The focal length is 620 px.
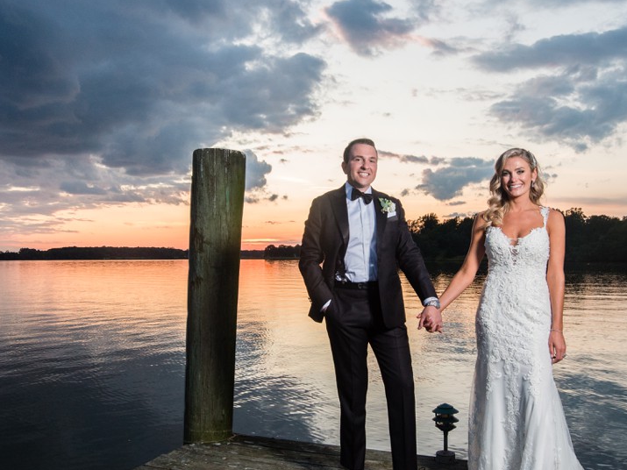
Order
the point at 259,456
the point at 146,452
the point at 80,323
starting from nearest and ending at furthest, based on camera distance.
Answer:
the point at 259,456
the point at 146,452
the point at 80,323

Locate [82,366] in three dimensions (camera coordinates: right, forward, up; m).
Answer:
(-6.20, 17.01, -3.54)

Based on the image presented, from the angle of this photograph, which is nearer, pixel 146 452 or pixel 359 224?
pixel 359 224

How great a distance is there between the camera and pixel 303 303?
33299 mm

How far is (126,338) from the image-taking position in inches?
849

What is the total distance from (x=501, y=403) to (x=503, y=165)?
1.51m

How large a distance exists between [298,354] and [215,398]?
13.5 meters

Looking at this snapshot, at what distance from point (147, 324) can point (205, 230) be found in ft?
69.3

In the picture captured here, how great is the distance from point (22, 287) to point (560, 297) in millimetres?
50382

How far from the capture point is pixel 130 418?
1283 cm

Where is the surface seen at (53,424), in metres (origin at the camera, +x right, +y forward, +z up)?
(-5.00, 12.16, -3.66)

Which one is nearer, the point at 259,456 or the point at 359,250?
the point at 359,250

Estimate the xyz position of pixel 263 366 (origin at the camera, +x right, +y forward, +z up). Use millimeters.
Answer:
(-1354, 16993, -3607)

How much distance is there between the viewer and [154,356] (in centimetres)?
1825

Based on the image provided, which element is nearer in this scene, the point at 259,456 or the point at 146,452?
the point at 259,456

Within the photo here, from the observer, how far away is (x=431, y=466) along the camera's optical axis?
4.63 metres

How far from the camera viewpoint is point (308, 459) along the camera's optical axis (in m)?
4.80

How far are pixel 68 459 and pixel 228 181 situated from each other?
771cm

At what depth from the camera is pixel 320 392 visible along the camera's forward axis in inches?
565

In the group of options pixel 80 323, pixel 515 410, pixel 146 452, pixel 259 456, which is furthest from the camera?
pixel 80 323

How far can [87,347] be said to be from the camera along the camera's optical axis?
65.1ft

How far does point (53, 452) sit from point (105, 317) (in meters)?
16.8

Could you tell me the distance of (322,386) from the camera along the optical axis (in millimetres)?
14935
